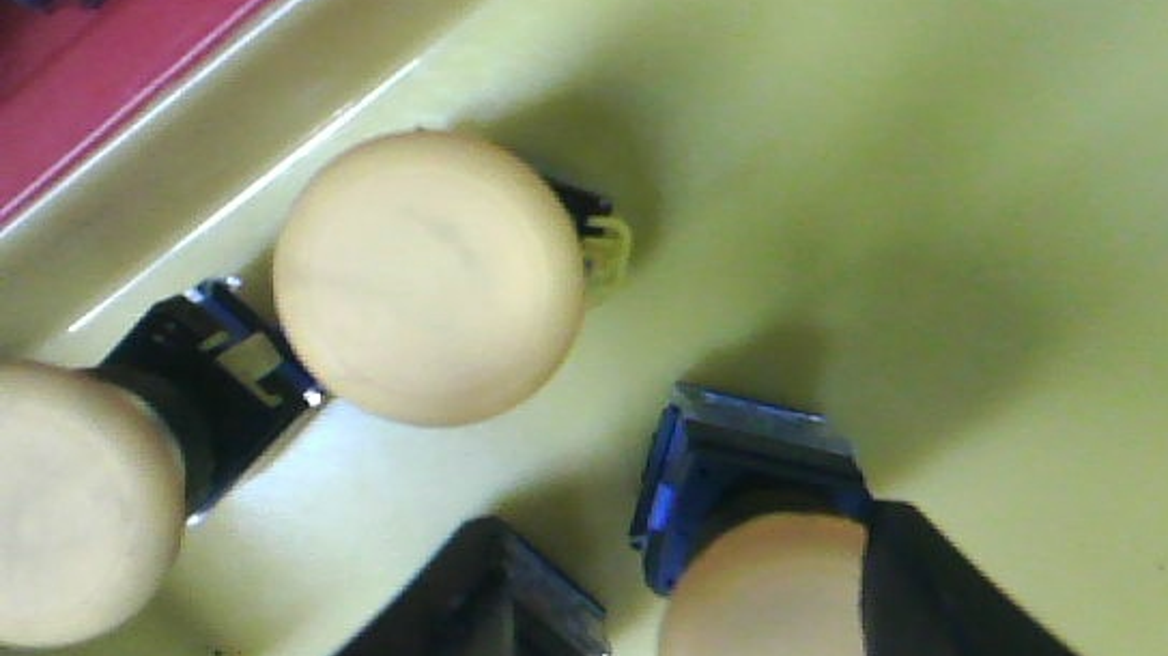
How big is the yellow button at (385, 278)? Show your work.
Real size ≈ 3.9 cm
Edges: (274, 278), (581, 278)
Size in pixels = 581 - 274 = 307 px
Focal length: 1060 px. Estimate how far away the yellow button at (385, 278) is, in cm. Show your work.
Distance from the camera = focal length × real size / size in pixels = 1060 × 3.9 / 307 = 13.5 cm
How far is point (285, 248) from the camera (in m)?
0.134
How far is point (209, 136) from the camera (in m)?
0.188
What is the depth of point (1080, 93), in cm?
20.5
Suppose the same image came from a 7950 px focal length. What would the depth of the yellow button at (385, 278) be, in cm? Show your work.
Distance from the camera = focal length × real size / size in pixels = 7950 × 3.9 / 307 = 101.0 cm
